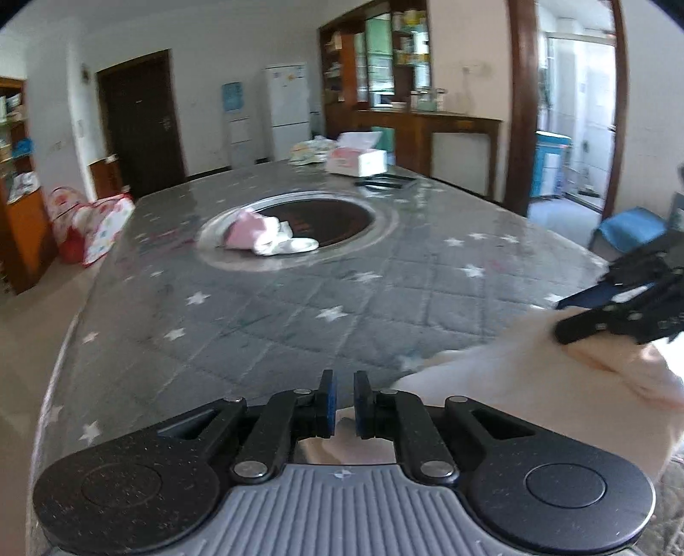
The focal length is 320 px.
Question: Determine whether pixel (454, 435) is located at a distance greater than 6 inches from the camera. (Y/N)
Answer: N

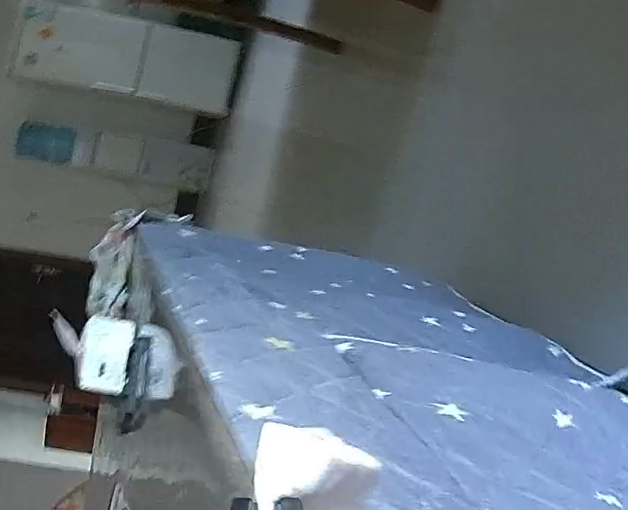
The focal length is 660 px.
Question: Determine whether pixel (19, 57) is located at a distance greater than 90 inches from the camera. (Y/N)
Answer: Y

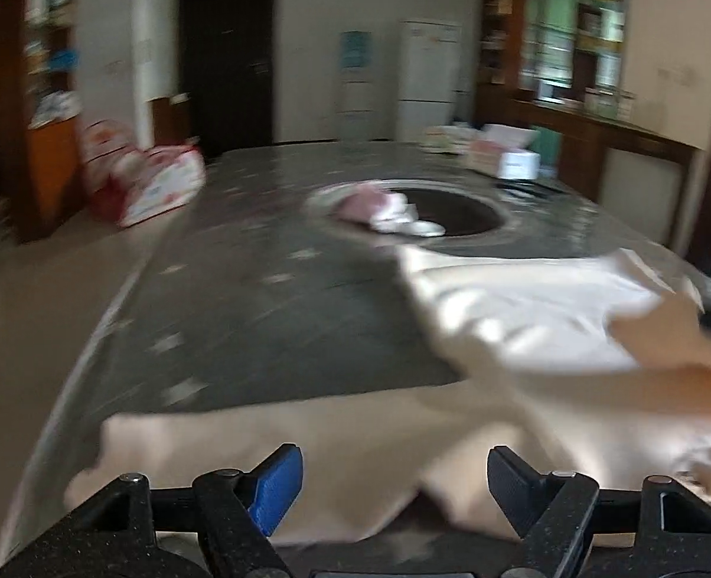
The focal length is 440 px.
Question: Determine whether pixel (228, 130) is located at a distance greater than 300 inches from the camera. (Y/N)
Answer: N

